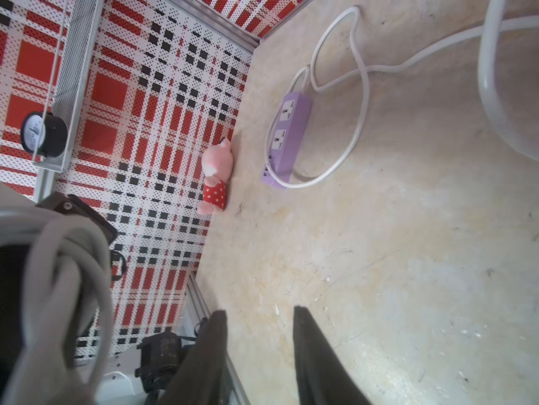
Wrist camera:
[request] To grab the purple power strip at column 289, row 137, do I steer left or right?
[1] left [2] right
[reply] [2]
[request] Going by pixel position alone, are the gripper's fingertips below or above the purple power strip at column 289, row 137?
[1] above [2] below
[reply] [2]
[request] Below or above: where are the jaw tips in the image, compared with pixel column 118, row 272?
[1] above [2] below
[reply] [2]
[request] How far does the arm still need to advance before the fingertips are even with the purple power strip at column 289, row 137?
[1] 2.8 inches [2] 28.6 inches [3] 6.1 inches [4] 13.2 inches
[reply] [4]
